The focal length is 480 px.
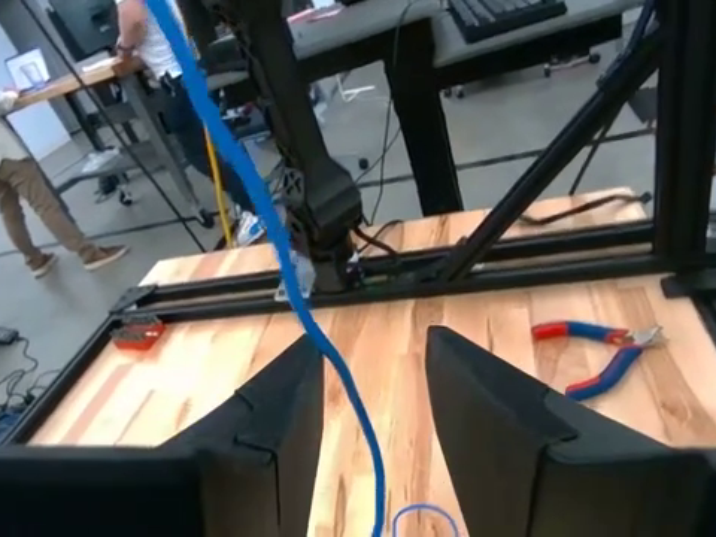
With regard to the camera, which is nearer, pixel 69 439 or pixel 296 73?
pixel 296 73

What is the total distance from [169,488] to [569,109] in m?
2.998

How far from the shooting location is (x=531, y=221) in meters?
0.618

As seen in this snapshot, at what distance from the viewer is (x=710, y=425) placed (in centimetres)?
36.0

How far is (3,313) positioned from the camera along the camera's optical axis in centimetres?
272.8

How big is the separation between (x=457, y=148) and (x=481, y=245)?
2.275 metres

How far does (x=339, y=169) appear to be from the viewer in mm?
531

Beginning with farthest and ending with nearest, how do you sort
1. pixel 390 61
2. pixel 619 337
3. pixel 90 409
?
pixel 390 61 → pixel 90 409 → pixel 619 337

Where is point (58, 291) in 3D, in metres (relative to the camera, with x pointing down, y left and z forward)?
(0.137, 1.785, 2.764)

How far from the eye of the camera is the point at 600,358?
432 millimetres

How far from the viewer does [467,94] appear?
10.911ft

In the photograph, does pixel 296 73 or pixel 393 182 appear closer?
pixel 296 73

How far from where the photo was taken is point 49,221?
2.847 metres

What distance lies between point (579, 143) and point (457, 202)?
0.551m

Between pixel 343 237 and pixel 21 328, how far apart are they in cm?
266.8

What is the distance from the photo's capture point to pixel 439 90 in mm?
857

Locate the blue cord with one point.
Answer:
[293,290]

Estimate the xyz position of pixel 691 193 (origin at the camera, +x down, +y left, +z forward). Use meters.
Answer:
(-0.066, -0.292, 0.438)
